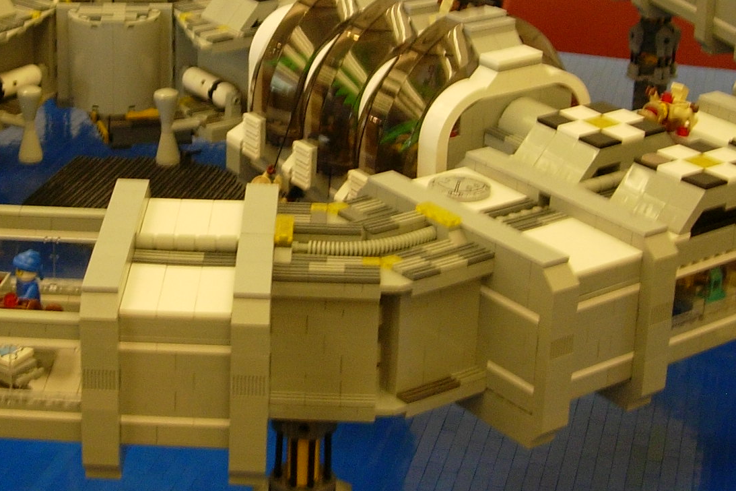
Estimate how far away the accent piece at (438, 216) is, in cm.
79.9
